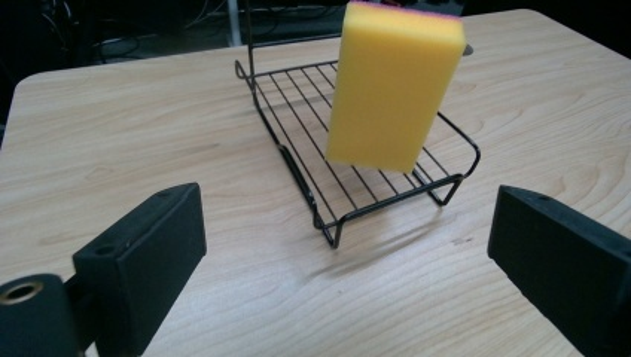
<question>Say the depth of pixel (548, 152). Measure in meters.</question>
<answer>0.340</answer>
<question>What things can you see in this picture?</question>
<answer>A yellow sponge with a pink top edge, a black wire rack, a light wooden table, two black gripper fingers and some cables in the dark background.</answer>
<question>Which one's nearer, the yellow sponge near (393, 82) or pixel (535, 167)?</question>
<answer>yellow sponge near (393, 82)</answer>
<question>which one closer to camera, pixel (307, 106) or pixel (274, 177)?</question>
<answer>pixel (274, 177)</answer>
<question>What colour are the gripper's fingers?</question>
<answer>Black</answer>
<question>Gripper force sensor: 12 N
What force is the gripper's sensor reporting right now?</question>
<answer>The gripper force sensor reads 12 N.</answer>
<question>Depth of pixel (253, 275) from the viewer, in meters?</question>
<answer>0.228</answer>
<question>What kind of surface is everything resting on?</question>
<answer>A light wood-grain tabletop</answer>
